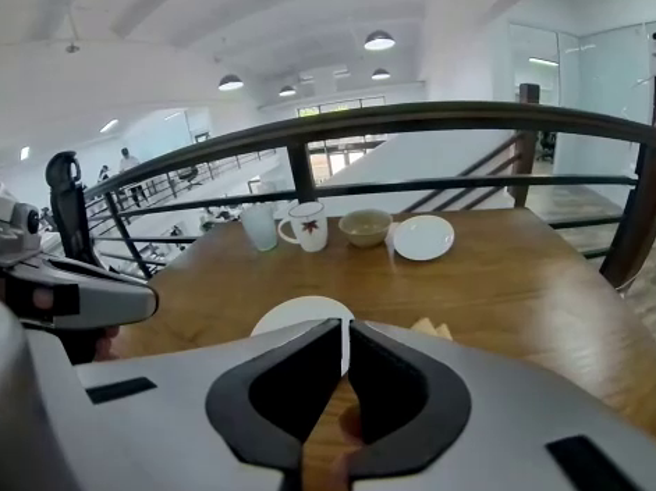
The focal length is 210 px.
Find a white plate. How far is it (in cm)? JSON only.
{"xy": [424, 237], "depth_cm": 44.7}
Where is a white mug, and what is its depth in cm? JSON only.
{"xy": [305, 217], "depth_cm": 41.3}
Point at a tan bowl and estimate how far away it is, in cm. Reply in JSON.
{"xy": [364, 227], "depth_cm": 49.3}
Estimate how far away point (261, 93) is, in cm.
462.7
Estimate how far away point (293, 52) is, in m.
3.750
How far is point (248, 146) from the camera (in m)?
0.611
